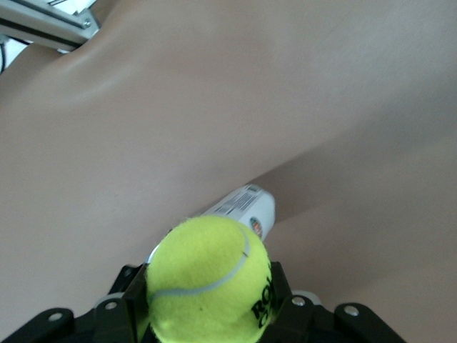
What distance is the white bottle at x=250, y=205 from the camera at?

33.8 centimeters

